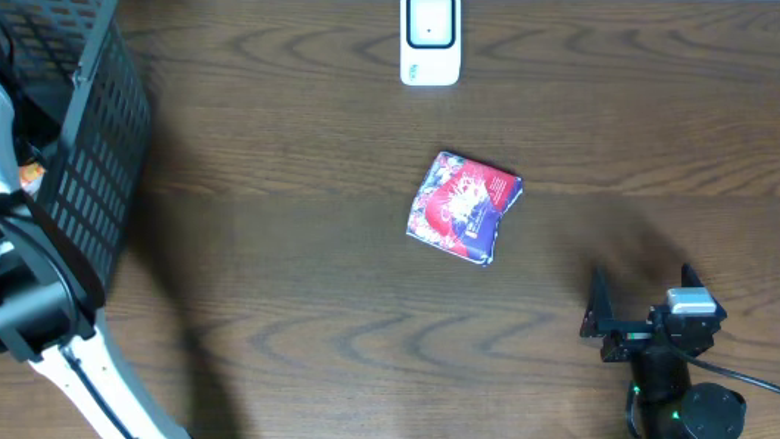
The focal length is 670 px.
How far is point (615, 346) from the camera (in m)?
0.70
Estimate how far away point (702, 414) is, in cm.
59.5
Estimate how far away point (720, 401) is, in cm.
60.0
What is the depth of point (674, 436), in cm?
62.4
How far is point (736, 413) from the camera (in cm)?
59.5
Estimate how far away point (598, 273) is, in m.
0.75
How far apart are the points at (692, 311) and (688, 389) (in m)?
0.18
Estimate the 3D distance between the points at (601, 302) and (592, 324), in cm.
2.6
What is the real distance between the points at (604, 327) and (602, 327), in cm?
0.2
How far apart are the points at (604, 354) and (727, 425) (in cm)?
16.3
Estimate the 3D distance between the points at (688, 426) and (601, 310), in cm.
15.4
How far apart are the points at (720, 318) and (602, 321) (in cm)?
12.6
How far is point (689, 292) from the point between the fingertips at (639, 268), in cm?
6.1
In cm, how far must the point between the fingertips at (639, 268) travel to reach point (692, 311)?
7.5
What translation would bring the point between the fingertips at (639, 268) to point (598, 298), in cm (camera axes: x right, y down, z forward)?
-6.0, 2.9, -4.1
